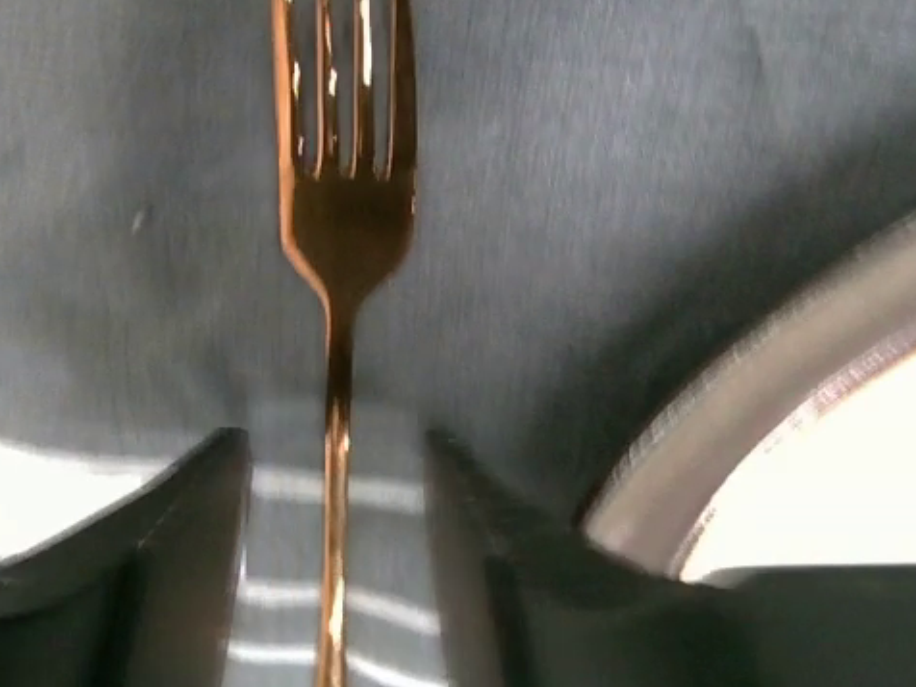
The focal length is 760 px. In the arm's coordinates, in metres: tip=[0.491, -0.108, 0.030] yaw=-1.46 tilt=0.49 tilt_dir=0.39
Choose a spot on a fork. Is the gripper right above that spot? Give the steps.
Fork: at (345, 210)
Where the gripper would land: (332, 442)
Gap right in the image ~ 0.004 m
Gap up in the image ~ 0.048 m
Image right, in the arm's axes = (cos(yaw), sin(yaw)) = (cos(-1.46), sin(-1.46)) = (0.111, -0.994)
Image up, in the arm's axes = (-sin(yaw), cos(yaw)) = (0.994, 0.111)
Move = gap right * image right + gap up * image up = 0.004 * (0.111, -0.994) + 0.048 * (0.994, 0.111) = (0.048, 0.001) m
Goal = tip + move = (0.491, -0.108) + (0.048, 0.001) = (0.539, -0.107) m
Distance to move = sqrt(0.048**2 + 0.001**2) = 0.048 m
Lined up (within 0.02 m)? 0.048 >= 0.02, so no
